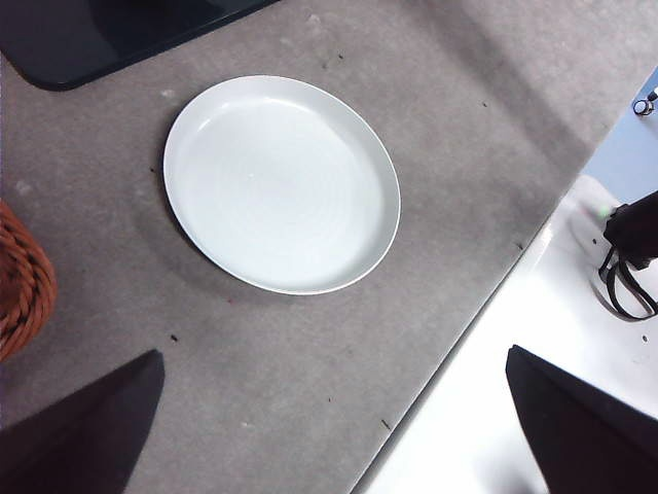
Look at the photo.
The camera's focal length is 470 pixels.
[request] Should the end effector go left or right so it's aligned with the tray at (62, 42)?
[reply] Compared with the jaws, the tray is off to the left.
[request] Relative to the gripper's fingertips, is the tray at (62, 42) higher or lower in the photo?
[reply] The tray at (62, 42) is higher in the photo.
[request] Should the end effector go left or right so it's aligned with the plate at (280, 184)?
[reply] Compared with the jaws, the plate is off to the left.
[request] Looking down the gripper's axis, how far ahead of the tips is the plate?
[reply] For the fingertips to be even with the plate, the arm must advance 260 mm.
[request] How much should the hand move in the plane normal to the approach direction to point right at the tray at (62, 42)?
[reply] To line the gripper up with the tray at (62, 42) in its own frame, it should move 202 mm to the left and 92 mm up.
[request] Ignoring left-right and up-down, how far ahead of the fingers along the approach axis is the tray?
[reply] The forward distance from the fingertips along the gripper's axis to the tray is 268 mm.
